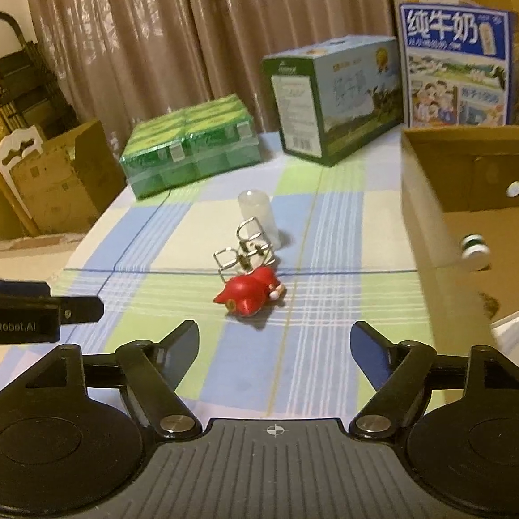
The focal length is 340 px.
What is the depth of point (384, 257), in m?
0.396
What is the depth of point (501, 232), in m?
0.378
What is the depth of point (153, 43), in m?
1.359
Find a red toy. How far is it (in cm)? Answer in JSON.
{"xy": [244, 295], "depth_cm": 34.2}
